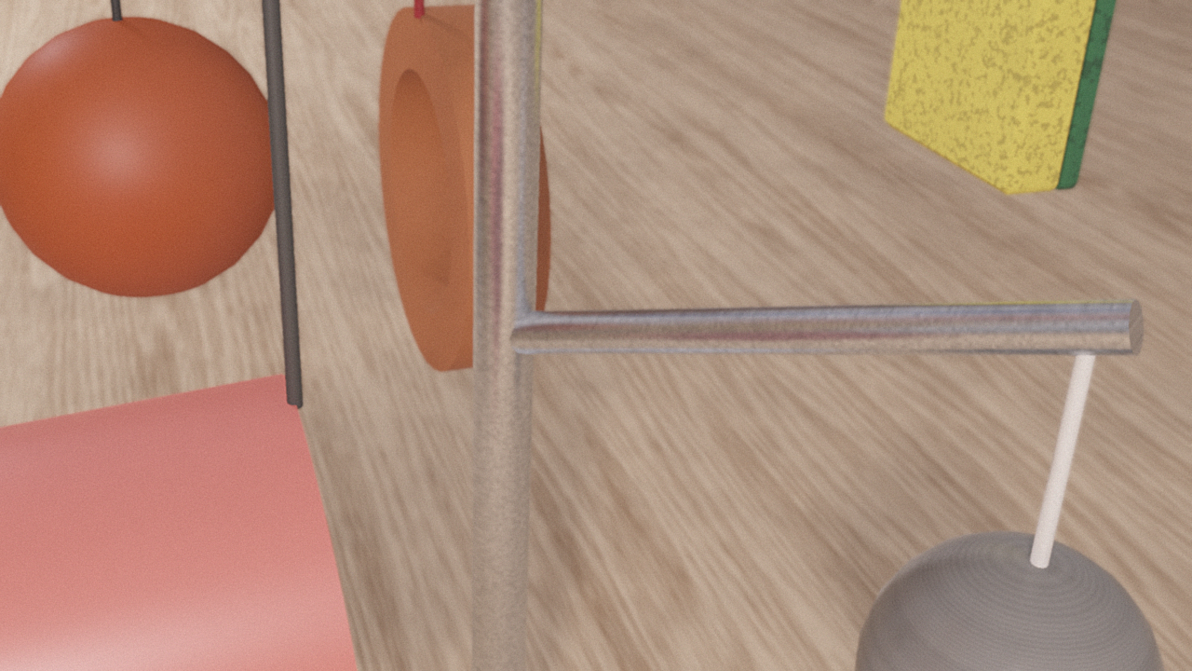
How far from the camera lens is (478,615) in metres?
0.384

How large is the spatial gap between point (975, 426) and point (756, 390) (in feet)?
0.399

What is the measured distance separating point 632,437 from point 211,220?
0.432 m

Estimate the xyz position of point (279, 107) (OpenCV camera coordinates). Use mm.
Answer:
(-49, -35, 211)

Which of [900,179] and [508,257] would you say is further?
[900,179]

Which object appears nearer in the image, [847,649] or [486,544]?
[486,544]

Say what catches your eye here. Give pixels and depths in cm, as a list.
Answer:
- ball (135, 157): 29.5 cm

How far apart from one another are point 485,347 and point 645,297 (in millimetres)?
541

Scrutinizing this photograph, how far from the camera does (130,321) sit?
81.8 cm

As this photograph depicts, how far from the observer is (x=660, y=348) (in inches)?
12.53

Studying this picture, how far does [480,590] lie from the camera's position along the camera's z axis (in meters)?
0.379

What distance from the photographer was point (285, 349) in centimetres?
23.0

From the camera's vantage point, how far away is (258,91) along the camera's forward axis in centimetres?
32.4

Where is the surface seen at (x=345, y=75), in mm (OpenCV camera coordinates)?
(-246, -254, 1329)

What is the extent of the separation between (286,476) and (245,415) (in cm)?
1.7

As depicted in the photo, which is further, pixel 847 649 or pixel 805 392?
pixel 805 392

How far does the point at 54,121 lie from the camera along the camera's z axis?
11.61 inches

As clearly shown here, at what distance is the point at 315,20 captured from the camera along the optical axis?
5.017 feet
